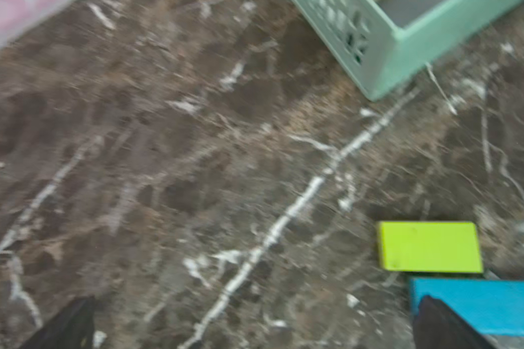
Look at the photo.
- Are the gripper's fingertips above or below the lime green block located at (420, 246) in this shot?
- below
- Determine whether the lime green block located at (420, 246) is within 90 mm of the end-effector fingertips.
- no
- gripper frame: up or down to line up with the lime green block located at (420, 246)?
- down
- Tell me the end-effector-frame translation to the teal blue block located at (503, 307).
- 159 mm right, 105 mm down and 80 mm forward
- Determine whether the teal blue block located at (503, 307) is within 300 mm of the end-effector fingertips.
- yes
